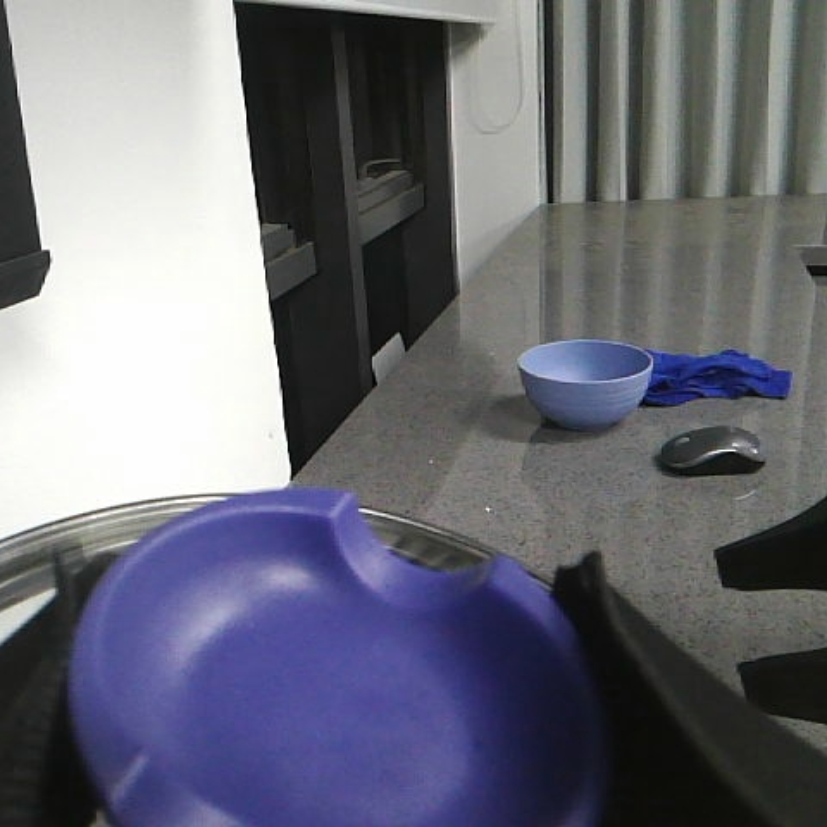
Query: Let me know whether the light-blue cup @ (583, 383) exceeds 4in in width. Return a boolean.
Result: True
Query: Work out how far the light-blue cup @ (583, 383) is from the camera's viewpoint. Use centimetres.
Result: 89.6cm
